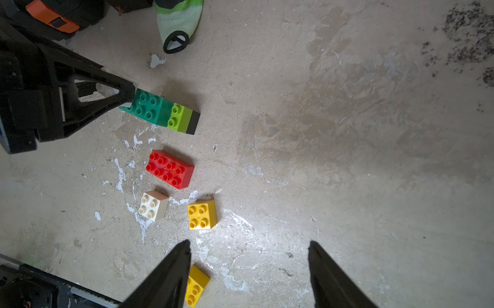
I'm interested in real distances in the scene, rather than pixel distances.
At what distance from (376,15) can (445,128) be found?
0.136m

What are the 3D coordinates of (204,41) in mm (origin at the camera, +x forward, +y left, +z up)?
(255, 61, 153)

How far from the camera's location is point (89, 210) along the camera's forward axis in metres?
0.318

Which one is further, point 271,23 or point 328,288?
point 271,23

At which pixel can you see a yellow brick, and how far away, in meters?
(196, 285), 0.231 meters

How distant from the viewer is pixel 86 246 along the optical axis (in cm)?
31.8

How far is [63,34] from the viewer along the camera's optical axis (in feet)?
1.056

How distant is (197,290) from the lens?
227mm

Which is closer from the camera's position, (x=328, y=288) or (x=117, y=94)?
(x=328, y=288)

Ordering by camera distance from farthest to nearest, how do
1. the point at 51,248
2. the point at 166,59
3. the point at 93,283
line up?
the point at 51,248, the point at 93,283, the point at 166,59

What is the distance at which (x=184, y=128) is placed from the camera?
0.764ft

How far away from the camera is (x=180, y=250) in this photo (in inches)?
3.39

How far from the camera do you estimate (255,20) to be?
0.234 m

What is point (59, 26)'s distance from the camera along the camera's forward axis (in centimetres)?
30.4

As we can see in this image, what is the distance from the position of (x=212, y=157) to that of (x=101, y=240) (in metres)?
0.257

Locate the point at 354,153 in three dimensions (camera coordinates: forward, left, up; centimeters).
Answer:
(19.8, -12.4, -0.1)

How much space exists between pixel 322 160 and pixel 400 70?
0.394 feet

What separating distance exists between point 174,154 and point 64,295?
35.0cm
